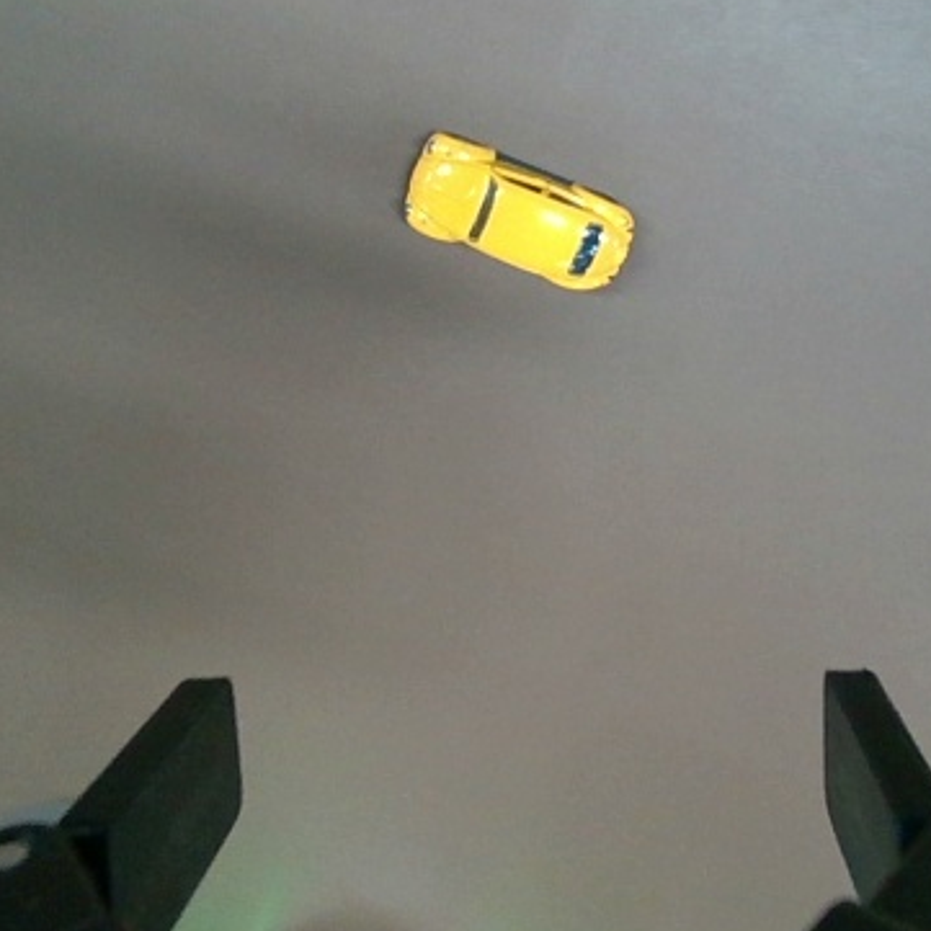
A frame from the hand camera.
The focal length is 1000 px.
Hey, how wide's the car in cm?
roughly 4.3 cm

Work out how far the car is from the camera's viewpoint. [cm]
roughly 43.0 cm

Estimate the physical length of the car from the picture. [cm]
roughly 10.1 cm

